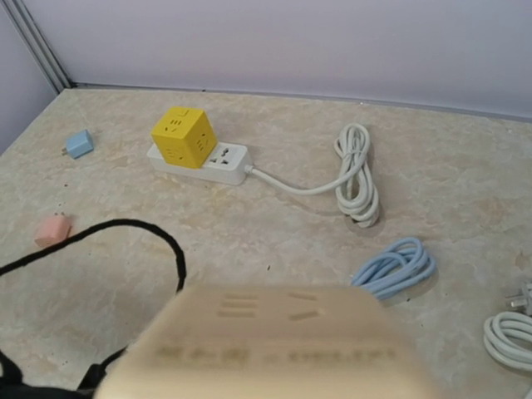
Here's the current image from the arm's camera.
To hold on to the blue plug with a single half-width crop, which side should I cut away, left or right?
right
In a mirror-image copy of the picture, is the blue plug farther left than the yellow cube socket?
no
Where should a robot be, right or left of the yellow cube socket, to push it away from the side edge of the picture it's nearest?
left
